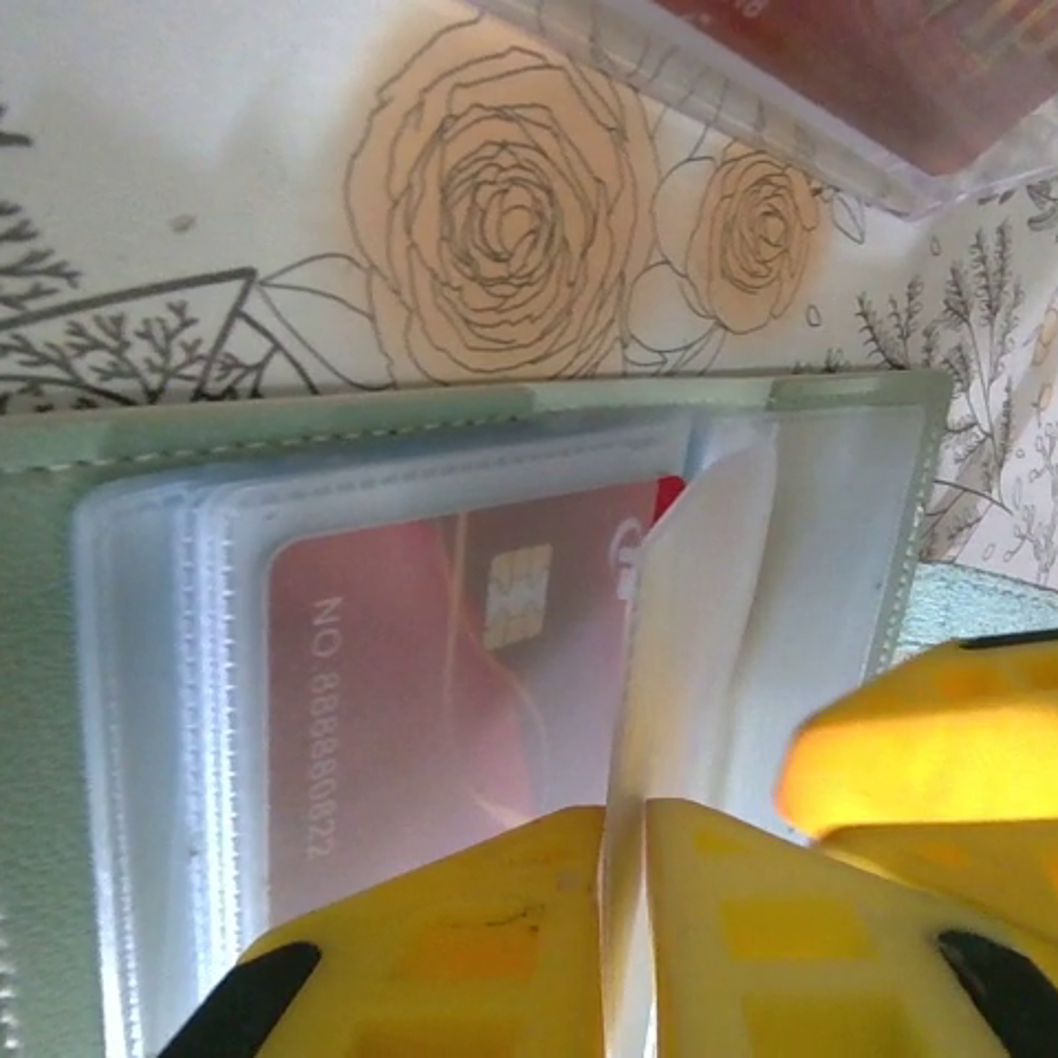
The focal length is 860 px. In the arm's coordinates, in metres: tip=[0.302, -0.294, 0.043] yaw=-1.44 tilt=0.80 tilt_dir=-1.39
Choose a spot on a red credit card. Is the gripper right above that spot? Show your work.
Red credit card: at (419, 684)
Where the gripper would land: (543, 784)
Error right in the picture ≈ -0.015 m
Error up in the picture ≈ 0.022 m
Picture right, in the arm's axes = (cos(yaw), sin(yaw)) = (cos(-1.44), sin(-1.44)) = (0.130, -0.991)
Picture up, in the arm's axes = (-sin(yaw), cos(yaw)) = (0.991, 0.130)
Move = error right × picture right + error up × picture up = -0.015 × (0.130, -0.991) + 0.022 × (0.991, 0.130) = (0.020, 0.018) m
Goal = tip + move = (0.302, -0.294) + (0.020, 0.018) = (0.322, -0.276) m
Distance to move = √(0.020² + 0.018²) = 0.027 m
Lined up (within 0.02 m)? 0.027 ≥ 0.02, so no
